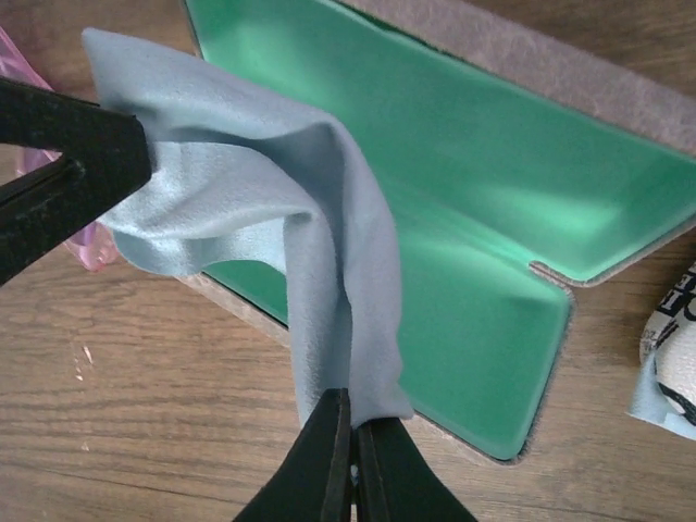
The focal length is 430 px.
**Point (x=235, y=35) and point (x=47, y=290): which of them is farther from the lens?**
Point (x=47, y=290).

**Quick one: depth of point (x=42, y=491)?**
Around 280 mm.

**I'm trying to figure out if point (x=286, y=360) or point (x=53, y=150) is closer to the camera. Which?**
Point (x=53, y=150).

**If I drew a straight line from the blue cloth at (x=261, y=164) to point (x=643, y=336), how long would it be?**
Around 132 mm.

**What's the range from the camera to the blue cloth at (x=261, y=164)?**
Around 91 mm.

